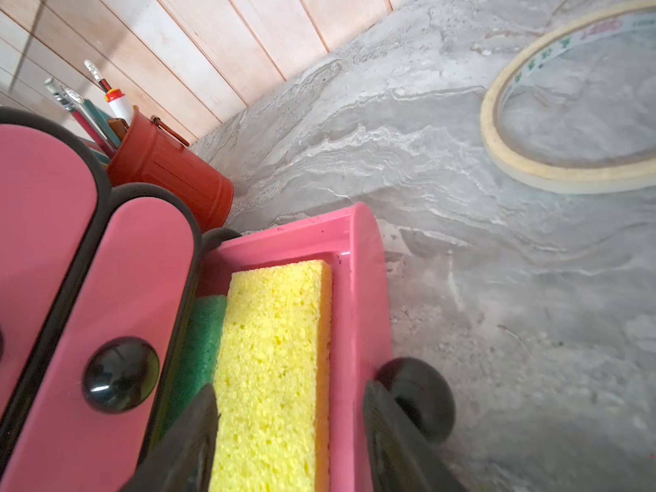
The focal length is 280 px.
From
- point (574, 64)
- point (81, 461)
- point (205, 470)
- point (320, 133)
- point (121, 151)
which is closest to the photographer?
point (205, 470)

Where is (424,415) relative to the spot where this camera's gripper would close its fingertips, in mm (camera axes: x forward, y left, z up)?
(12, -46, -9)

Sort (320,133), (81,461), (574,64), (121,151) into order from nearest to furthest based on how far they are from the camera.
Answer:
(81,461)
(574,64)
(121,151)
(320,133)

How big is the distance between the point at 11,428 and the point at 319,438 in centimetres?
12.6

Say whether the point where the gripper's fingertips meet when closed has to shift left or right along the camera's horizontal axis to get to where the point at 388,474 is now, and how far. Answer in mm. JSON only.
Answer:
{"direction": "right", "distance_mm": 28}

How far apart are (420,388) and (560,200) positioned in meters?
0.105

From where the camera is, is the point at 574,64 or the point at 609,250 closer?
the point at 609,250

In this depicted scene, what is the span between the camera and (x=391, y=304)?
0.535 feet

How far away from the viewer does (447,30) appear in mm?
220

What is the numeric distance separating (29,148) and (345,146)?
0.198m

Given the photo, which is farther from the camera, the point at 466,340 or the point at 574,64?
the point at 574,64

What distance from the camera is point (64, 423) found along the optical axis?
0.104 metres

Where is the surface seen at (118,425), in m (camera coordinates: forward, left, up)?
(0.121, 0.101, -0.081)

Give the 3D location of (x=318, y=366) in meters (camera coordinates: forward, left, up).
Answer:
(0.147, 0.006, -0.060)

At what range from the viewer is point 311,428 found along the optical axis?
13.5 centimetres

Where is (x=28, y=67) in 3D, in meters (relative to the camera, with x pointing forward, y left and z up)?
(0.389, 0.494, 0.277)

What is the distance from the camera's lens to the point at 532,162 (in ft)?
0.471

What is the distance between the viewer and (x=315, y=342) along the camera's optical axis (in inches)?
5.97

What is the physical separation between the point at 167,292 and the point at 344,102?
21.2cm

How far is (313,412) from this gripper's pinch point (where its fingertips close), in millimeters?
51

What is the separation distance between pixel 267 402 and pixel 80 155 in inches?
6.18

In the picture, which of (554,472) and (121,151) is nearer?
(554,472)

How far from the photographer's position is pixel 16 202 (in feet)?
0.330

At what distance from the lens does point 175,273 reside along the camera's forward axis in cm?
15.9

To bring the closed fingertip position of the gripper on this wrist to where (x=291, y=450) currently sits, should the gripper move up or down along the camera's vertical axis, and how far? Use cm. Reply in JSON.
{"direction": "down", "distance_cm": 4.4}

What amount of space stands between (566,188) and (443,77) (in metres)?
0.114

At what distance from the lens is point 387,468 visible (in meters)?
0.081
